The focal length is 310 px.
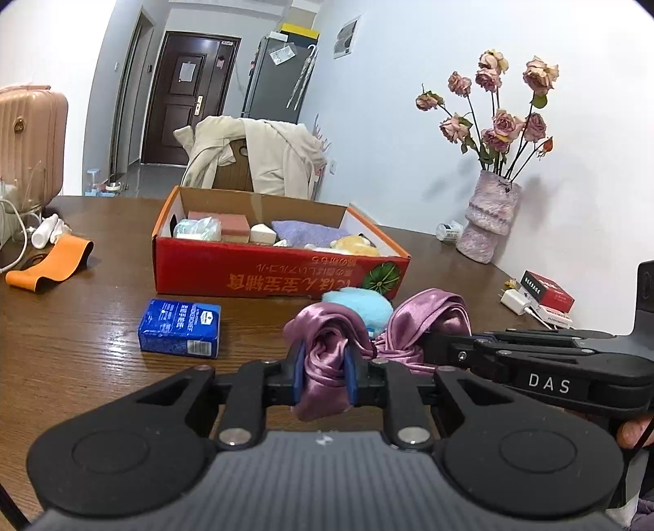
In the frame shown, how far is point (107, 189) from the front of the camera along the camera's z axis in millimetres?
2239

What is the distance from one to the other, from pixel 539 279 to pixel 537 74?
0.44 m

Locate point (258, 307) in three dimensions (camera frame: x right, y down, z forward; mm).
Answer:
(-78, 41, 344)

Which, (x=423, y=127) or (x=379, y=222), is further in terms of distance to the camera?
(x=379, y=222)

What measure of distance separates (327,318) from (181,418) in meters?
0.09

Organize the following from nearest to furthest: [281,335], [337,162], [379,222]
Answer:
[281,335], [379,222], [337,162]

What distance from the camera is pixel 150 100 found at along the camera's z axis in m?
3.41

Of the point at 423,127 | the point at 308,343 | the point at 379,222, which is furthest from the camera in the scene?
the point at 379,222

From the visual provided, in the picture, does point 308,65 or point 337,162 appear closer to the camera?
point 337,162

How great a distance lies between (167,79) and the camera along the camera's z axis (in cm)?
334.4

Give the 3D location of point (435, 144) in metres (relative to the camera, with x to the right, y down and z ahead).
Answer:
(0.420, -0.490, 1.040)

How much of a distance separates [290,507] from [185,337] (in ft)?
0.75

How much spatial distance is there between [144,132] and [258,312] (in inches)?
185.89

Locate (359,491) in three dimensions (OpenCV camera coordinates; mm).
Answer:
(6, 38, 43)

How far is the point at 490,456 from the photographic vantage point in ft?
0.15

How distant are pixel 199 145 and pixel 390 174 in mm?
832

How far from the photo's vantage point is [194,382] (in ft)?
0.27

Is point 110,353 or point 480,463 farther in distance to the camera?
point 110,353

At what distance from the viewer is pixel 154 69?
3.16 m

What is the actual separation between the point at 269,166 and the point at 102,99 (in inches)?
92.70

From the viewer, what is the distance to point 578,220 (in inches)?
21.19

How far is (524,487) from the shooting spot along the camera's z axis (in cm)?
3.6

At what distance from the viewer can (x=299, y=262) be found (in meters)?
0.35
